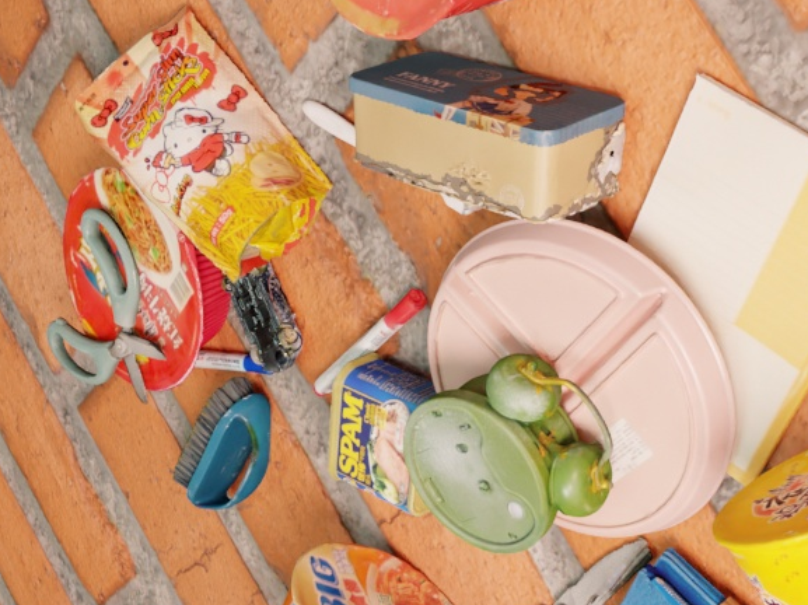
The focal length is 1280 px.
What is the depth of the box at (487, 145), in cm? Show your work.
Edges: (350, 90), (622, 159)
Real size parallel to the image plane ≈ 17.7 cm
Size in the image = √((622 − 350)² + (159 − 90)²) = 281 px
Distance = focal length × real size ÷ size in the image = 1280 × 17.7 ÷ 281 = 80.6 cm
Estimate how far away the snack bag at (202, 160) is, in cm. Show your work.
Edges: (124, 53), (286, 249)
Real size parallel to the image plane ≈ 19.7 cm
Size in the image = √((286 − 124)² + (249 − 53)²) = 254 px
Distance = focal length × real size ÷ size in the image = 1280 × 19.7 ÷ 254 = 99.3 cm
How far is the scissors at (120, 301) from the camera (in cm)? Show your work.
Edges: (96, 208), (96, 385)
Real size parallel to the image plane ≈ 15.3 cm
Size in the image = 385 − 208 = 177 px
Distance = focal length × real size ÷ size in the image = 1280 × 15.3 ÷ 177 = 110.6 cm
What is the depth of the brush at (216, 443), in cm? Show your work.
Edges: (259, 391), (198, 506)
Real size parallel to the image plane ≈ 11.3 cm
Size in the image = √((259 − 198)² + (506 − 391)²) = 130 px
Distance = focal length × real size ÷ size in the image = 1280 × 11.3 ÷ 130 = 111.3 cm
